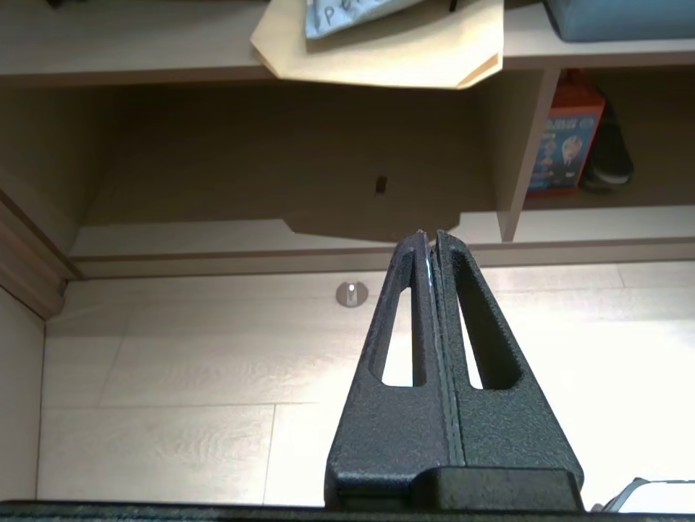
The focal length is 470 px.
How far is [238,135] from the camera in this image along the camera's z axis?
1034 millimetres

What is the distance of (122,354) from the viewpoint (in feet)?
2.766

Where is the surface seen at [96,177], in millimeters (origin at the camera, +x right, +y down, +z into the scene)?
(-486, -161, 964)

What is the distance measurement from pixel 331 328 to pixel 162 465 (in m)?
0.329

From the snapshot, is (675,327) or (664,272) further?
(664,272)

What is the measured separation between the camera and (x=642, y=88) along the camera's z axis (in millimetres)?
999

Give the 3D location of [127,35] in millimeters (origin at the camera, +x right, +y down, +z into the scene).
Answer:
(-279, -288, 630)

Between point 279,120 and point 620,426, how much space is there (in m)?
0.874

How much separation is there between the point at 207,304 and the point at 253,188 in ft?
0.778

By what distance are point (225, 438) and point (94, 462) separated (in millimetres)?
198

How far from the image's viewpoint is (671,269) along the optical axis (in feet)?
2.687

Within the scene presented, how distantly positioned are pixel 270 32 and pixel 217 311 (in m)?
0.494

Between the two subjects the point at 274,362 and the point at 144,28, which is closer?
the point at 144,28

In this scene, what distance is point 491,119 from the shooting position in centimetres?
86.1

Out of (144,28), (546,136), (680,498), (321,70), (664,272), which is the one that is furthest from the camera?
(664,272)

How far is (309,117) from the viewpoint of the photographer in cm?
104.8

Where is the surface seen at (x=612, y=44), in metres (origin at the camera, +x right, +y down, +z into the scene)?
(0.308, -0.251, 0.523)

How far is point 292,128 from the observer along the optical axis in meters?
1.031

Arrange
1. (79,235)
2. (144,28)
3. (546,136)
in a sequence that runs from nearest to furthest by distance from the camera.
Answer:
(144,28), (546,136), (79,235)

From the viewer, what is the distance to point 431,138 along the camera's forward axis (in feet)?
3.190

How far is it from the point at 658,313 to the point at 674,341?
0.175 ft

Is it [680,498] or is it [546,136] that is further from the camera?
[546,136]

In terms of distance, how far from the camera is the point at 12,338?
0.804 meters
